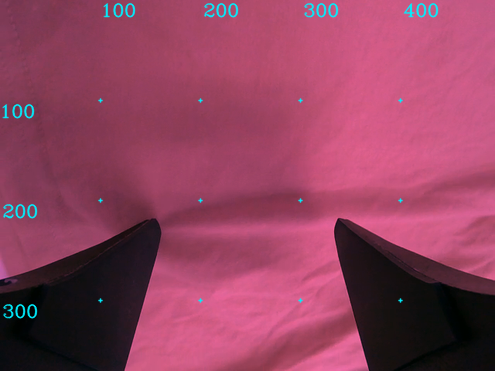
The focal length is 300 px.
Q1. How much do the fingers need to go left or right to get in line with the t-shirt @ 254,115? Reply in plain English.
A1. About 0.4 cm right, I think.

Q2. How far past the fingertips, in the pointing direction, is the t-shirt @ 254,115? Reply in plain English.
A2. Approx. 3.4 cm.

